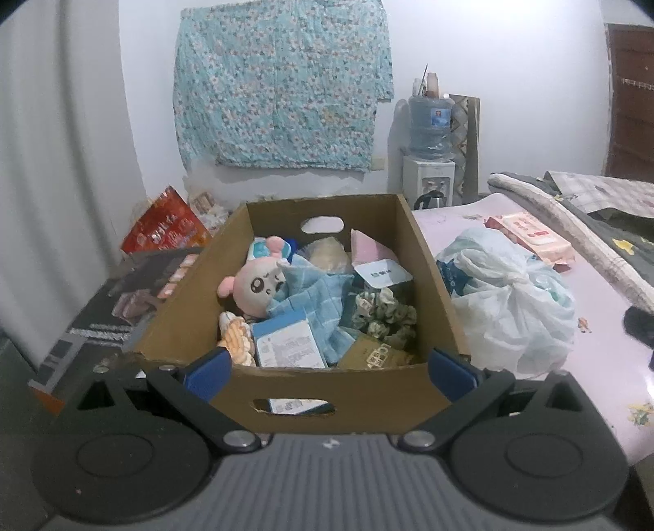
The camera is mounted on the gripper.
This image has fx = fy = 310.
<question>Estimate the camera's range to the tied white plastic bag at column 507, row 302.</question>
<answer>~321 millimeters</answer>
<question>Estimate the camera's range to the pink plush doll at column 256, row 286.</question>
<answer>~390 millimeters</answer>
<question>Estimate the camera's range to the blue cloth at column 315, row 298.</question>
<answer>~392 millimeters</answer>
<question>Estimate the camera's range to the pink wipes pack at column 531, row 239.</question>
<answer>~491 millimeters</answer>
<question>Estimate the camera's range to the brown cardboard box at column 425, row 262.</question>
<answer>~334 millimeters</answer>
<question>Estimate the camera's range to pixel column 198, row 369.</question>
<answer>~100 millimeters</answer>
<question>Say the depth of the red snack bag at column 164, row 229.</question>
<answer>~1322 millimeters</answer>
